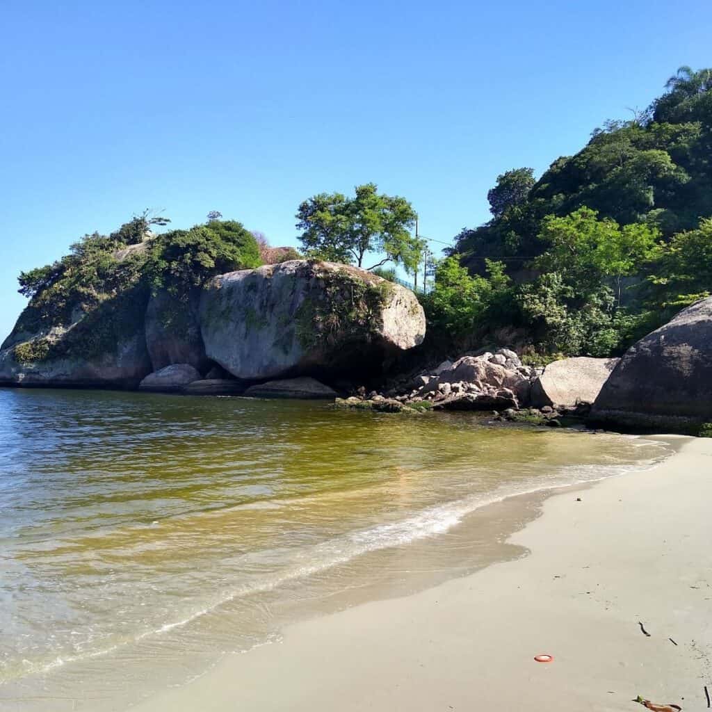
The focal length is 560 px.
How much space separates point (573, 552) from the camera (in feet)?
17.0

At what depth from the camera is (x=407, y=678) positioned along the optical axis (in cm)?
305

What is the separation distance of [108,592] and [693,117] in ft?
167

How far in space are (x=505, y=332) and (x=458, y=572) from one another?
1021 inches

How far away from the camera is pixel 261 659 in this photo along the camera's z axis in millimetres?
3395

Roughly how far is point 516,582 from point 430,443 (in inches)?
341

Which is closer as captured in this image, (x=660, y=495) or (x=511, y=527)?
(x=511, y=527)

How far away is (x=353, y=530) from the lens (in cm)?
625

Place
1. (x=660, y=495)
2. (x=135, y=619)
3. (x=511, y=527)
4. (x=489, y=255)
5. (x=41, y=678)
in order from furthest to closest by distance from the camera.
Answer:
(x=489, y=255)
(x=660, y=495)
(x=511, y=527)
(x=135, y=619)
(x=41, y=678)

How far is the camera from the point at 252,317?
1220 inches

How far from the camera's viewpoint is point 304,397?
29141 millimetres

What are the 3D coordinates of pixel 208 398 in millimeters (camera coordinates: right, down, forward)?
(-7397, 2141, 27953)

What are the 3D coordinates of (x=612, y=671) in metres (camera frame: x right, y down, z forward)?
(1.38, 1.70, 3.01)

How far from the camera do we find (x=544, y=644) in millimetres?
3387

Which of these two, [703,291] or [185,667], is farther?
[703,291]

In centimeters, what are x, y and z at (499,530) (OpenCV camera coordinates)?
(156, 189, 607)

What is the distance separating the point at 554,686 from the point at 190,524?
183 inches

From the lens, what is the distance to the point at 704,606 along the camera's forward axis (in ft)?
12.4

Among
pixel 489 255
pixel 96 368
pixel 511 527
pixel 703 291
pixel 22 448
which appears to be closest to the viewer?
pixel 511 527

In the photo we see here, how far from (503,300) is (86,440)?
22142mm

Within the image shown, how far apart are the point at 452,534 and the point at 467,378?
17392 millimetres

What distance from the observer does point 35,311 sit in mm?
39250
